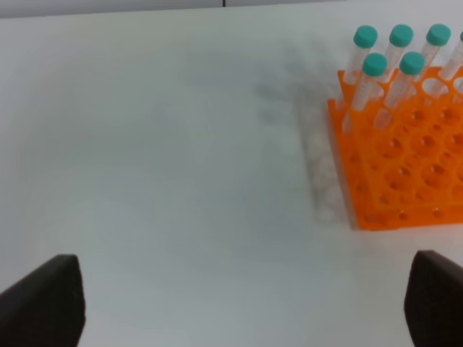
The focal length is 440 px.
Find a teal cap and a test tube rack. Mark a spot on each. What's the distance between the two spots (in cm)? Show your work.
Teal cap: pixel (365, 36), depth ≈ 42.4 cm
Test tube rack: pixel (402, 169), depth ≈ 42.3 cm
Difference in the image plane ≈ 13.2 cm
Depth difference = 42.4 − 42.3 = 0.1 cm
Distance = √(difference in the image plane² + depth difference²) = √(13.2² + 0.1²) = 13.2 cm
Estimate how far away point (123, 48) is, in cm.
55.7
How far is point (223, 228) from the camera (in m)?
0.44
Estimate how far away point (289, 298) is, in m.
0.41
